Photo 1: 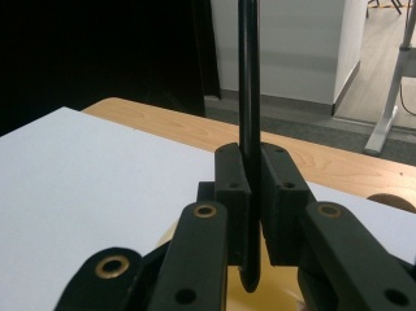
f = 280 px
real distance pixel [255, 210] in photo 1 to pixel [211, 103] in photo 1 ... 1.94 m.
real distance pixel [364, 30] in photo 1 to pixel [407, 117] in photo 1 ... 1.91 m.
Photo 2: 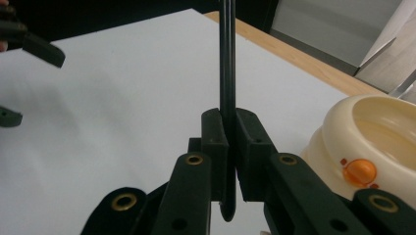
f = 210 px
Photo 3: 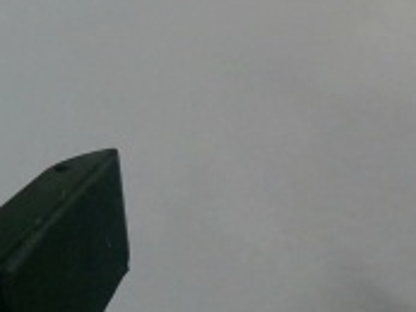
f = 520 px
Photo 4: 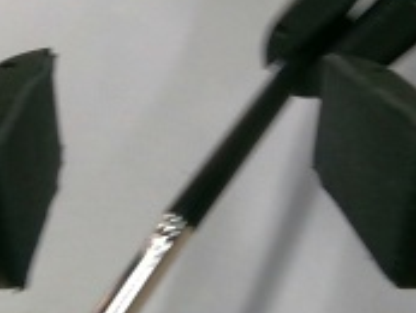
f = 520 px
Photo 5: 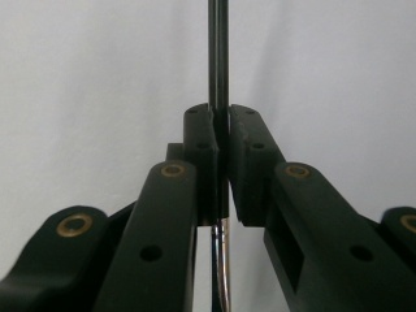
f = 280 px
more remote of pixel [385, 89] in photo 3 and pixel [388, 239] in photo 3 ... Pixel [385, 89] in photo 3.
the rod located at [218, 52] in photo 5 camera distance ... 0.10 m.
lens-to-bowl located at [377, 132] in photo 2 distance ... 0.21 m.
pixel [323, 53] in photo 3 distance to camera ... 0.19 m.
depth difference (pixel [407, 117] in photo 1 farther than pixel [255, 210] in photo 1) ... 1.41 m.
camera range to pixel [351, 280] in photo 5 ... 0.05 m.
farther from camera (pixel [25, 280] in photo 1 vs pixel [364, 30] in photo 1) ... Pixel [364, 30] in photo 1.
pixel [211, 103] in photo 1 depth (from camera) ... 1.99 m.
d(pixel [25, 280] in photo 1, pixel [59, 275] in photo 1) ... 0.03 m.
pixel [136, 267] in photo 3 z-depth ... 0.16 m.
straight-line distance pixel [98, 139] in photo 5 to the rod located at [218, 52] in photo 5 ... 0.12 m.
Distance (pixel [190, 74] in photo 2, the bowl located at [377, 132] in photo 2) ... 0.26 m.
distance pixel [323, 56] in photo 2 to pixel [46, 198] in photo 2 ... 1.85 m.
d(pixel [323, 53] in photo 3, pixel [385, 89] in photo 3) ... 0.03 m.
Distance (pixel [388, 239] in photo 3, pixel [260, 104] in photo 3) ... 0.07 m.
